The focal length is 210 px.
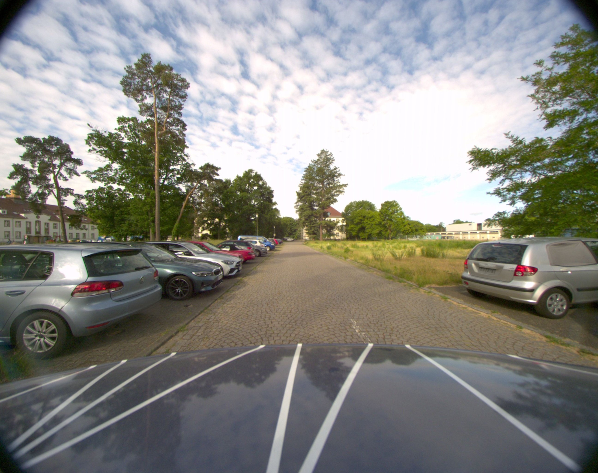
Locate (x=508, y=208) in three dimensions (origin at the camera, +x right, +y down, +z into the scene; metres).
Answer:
(9.16, -1.34, 9.25)

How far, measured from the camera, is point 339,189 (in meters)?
61.5

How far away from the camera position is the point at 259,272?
34.9 feet

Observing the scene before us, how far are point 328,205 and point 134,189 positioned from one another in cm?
4549

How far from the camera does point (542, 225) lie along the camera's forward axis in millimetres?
7818

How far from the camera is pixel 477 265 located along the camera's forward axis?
16.3ft

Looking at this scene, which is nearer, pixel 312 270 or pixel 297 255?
pixel 312 270

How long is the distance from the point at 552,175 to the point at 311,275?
30.9 feet

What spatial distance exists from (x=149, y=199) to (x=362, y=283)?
47253 millimetres

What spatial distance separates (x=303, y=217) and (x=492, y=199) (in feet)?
221

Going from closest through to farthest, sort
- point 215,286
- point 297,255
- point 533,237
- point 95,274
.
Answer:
point 95,274 → point 215,286 → point 533,237 → point 297,255

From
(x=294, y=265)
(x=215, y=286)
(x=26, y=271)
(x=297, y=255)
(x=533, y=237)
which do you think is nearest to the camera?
(x=26, y=271)

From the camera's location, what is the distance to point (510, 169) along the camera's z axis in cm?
763

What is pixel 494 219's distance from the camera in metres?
8.15

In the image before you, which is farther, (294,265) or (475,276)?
(294,265)

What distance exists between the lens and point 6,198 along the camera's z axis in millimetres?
76415

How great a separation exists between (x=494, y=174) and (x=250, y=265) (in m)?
12.6

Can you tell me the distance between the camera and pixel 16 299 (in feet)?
8.76

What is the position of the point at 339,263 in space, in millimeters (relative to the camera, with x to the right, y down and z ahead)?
(2582, 1628, 13741)

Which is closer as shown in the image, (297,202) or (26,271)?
(26,271)

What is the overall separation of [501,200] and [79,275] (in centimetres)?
1447

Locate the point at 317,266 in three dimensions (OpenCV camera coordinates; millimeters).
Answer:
(1002, 1580, 11916)

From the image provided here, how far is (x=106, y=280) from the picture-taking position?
3278mm
